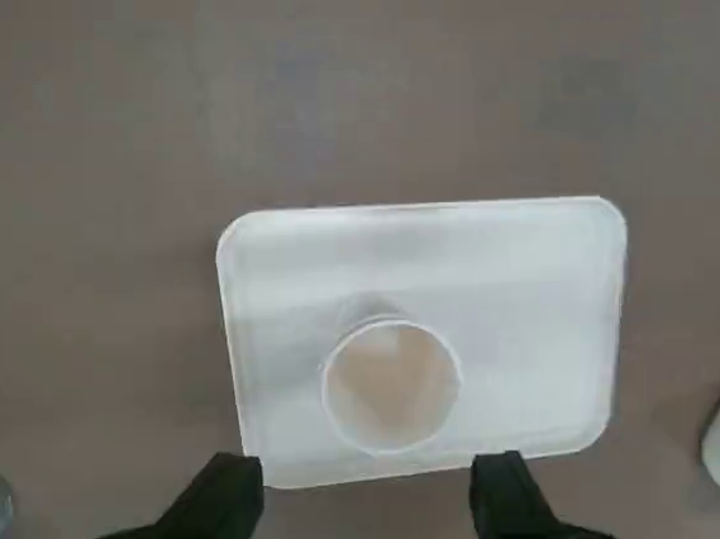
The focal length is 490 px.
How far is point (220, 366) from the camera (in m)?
0.365
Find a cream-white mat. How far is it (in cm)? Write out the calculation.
Pixel: (524, 290)
Edges: (229, 352), (618, 331)
Size in pixels = sqrt((618 - 229)**2 + (352 - 331)**2) = 390 px
Physical size ~ 31.1 cm
Distance from the camera = focal length * physical size / size in pixels = 490 * 31.1 / 390 = 39.1 cm
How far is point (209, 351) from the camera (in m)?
0.361
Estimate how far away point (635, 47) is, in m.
0.351
